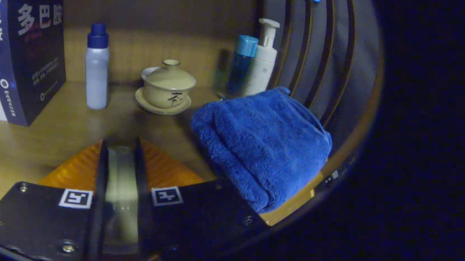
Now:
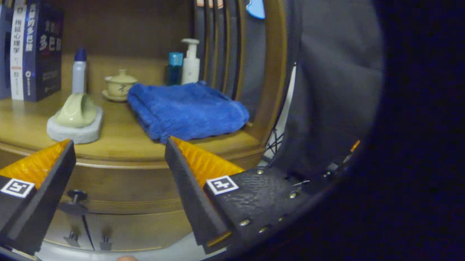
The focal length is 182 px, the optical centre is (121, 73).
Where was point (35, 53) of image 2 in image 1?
[9, 44]
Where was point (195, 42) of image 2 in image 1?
[276, 25]
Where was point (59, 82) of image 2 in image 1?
[63, 72]
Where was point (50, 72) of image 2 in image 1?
[45, 66]
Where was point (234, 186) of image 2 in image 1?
on the gripper
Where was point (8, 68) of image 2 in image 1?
out of view
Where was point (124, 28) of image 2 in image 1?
out of view
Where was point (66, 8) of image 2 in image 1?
out of view
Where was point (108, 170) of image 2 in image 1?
out of view
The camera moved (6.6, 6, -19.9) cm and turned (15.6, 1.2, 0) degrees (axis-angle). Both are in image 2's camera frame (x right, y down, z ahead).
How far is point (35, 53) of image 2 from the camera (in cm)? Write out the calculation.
In image 1: (9, 44)
Lens distortion: too large to triangulate
Depth ~ 37.0 cm
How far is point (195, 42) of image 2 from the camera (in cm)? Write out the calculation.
In image 1: (276, 25)
Lens distortion: too large to triangulate
Depth ~ 43.6 cm
